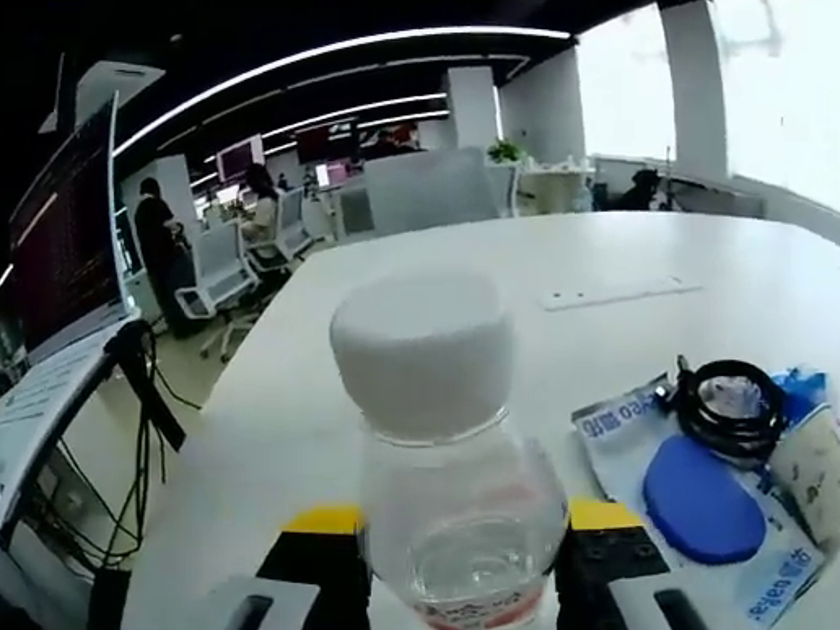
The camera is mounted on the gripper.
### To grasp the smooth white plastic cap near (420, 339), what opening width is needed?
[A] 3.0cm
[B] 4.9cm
A

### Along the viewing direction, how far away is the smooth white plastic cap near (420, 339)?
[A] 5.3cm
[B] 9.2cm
A

